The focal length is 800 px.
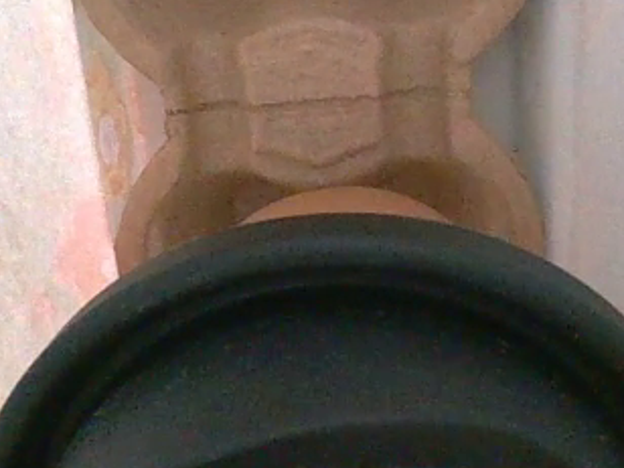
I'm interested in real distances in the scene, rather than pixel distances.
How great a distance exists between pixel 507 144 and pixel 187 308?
0.155m

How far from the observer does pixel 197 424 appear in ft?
0.226

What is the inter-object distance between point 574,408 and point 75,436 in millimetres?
52

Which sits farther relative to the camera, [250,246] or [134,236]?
[134,236]

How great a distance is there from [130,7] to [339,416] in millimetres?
136

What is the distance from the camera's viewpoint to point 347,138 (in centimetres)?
18.5

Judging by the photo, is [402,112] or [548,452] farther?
[402,112]

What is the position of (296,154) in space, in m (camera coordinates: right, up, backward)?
(-0.003, 0.018, -0.186)

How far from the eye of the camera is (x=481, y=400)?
6.7 cm

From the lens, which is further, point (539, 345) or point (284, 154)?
point (284, 154)

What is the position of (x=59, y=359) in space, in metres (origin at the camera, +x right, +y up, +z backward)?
(-0.026, -0.013, -0.082)

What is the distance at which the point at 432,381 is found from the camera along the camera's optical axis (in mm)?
69

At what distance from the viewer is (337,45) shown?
7.00 inches

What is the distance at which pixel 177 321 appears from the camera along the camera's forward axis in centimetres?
8.1

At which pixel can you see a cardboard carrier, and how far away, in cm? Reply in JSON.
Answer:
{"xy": [302, 13], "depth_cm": 18.2}

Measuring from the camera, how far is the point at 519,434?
2.55 inches

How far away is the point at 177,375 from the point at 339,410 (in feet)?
0.063

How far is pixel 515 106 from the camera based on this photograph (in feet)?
0.703
